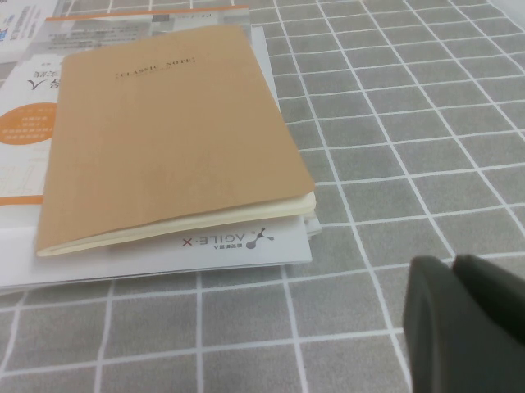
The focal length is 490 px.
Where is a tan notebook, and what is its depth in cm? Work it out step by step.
Position in the image: (165, 132)
Endpoints: (50, 153), (281, 116)
Size in pixels = √((281 − 50)² + (153 − 116)²) = 234 px
Actual size ≈ 13.8 cm
Distance from the camera = focal length × actual size / size in pixels = 490 × 13.8 / 234 = 28.9 cm
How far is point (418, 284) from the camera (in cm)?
11.0
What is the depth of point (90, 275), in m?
0.255
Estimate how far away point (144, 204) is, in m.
0.251
